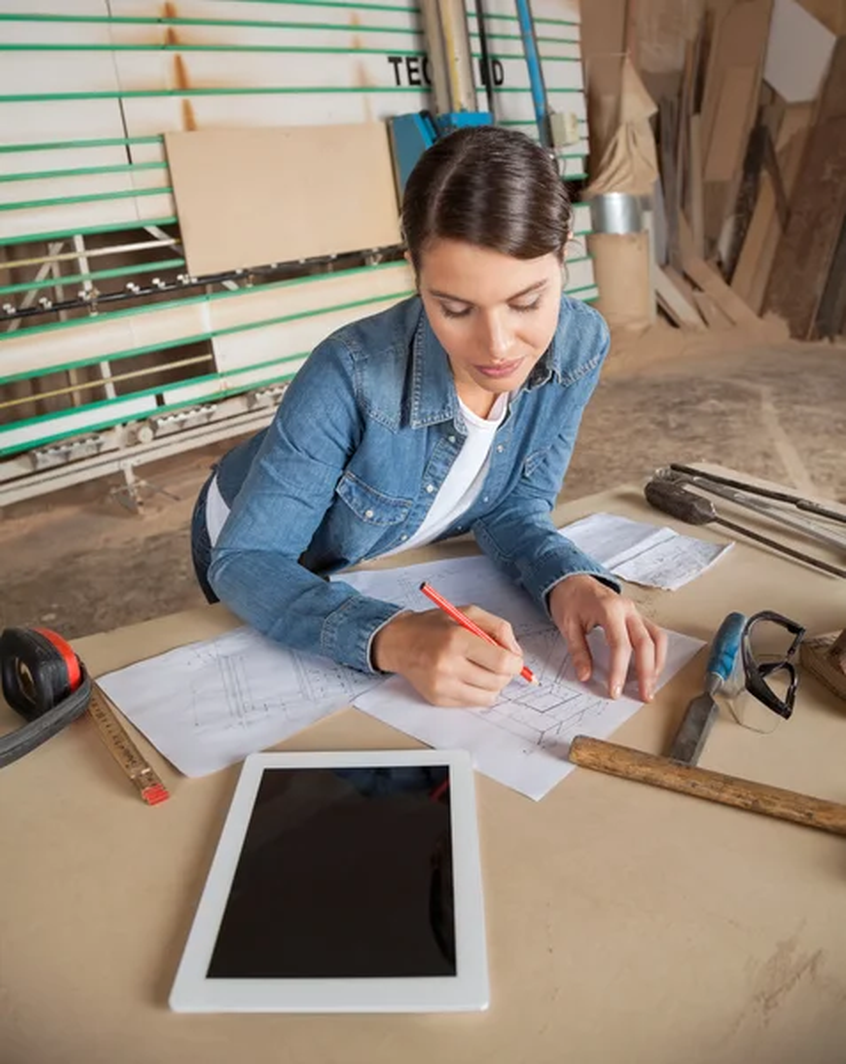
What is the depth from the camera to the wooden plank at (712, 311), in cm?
588.3
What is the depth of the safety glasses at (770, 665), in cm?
94.4
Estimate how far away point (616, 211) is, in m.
5.352
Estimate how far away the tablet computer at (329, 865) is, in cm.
68.0
